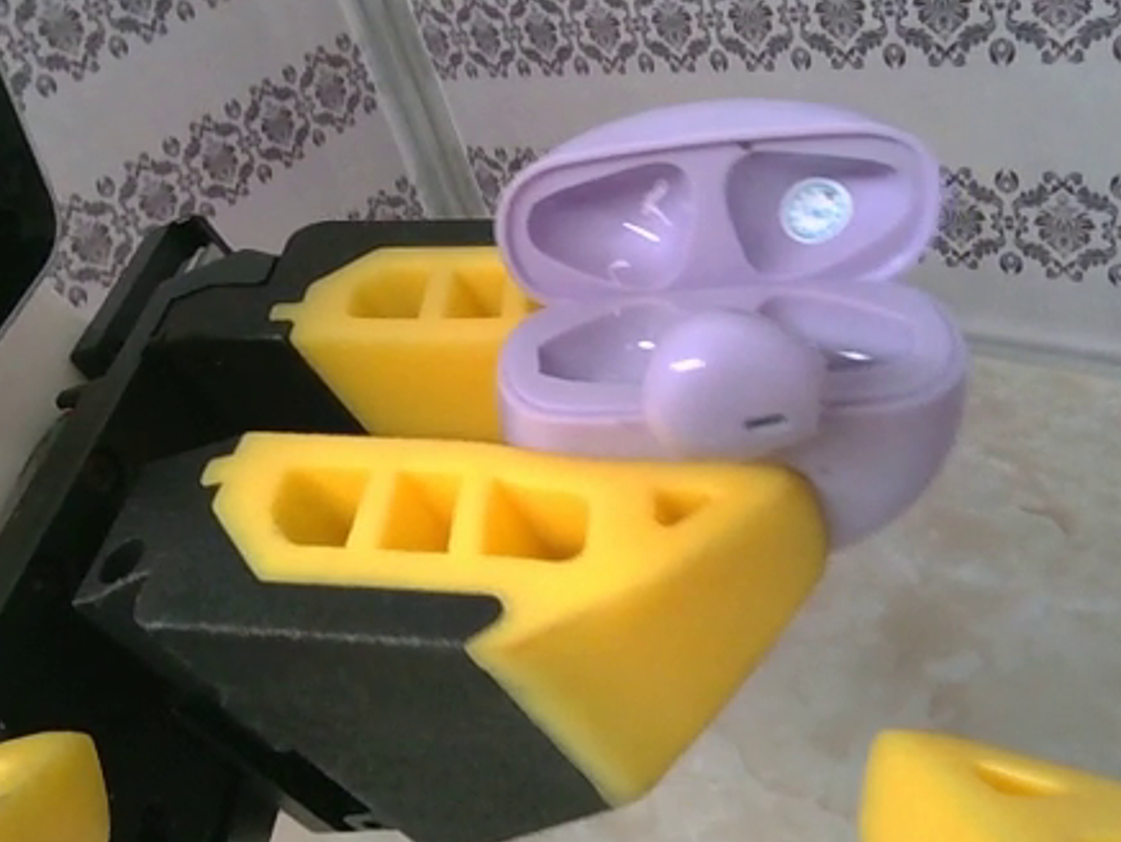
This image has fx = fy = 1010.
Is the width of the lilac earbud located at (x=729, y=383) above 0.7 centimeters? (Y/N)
Y
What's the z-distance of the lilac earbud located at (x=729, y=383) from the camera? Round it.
Approximately 4 inches
